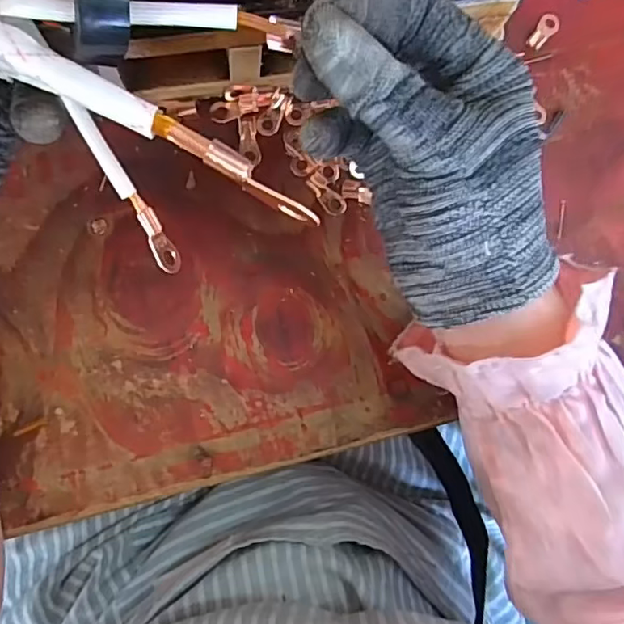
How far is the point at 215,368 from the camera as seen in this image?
0.952ft

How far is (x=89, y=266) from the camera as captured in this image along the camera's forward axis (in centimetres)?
28.6

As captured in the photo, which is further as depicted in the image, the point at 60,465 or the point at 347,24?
the point at 60,465

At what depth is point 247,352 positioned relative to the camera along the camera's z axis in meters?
0.293

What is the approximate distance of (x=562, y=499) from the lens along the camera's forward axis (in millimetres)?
232

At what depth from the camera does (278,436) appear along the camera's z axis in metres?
0.291

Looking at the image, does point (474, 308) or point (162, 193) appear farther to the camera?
point (162, 193)

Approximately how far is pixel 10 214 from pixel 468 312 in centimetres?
22.8

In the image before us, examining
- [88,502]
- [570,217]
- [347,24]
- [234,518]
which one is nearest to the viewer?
[347,24]

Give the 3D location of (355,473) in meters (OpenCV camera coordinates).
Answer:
(0.035, 0.130, 0.462)

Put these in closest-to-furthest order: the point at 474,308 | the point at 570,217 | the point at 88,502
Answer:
the point at 474,308 → the point at 88,502 → the point at 570,217

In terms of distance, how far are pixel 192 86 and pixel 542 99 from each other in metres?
0.199

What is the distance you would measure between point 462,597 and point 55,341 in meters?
0.314

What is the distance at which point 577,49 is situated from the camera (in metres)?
0.332

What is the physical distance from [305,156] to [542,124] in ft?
0.451

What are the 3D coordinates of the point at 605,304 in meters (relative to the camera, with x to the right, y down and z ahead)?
(0.114, -0.003, 0.222)

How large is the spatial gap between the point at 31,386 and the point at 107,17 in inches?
7.58

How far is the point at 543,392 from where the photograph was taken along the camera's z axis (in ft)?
0.709

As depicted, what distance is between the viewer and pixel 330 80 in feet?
0.590

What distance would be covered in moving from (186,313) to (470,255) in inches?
6.12

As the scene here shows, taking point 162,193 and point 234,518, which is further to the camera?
point 234,518

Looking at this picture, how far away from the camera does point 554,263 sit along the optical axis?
0.198 meters

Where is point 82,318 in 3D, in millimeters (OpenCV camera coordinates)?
(-116, 3, 284)
